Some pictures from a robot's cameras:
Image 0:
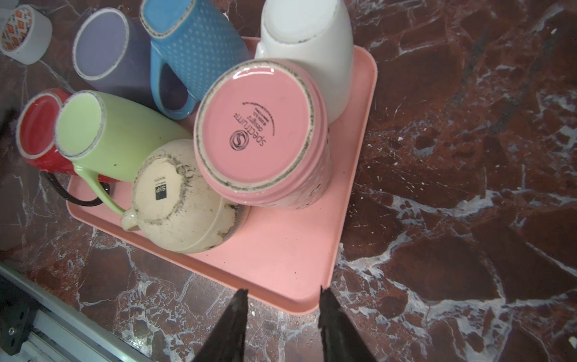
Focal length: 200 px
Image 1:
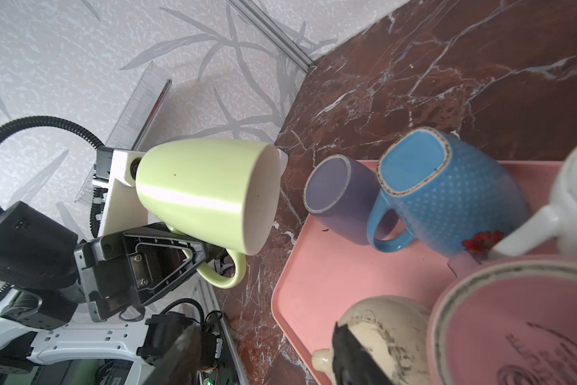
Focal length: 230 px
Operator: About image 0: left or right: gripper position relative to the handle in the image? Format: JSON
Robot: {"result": "right"}
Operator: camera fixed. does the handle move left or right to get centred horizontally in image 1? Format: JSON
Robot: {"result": "left"}
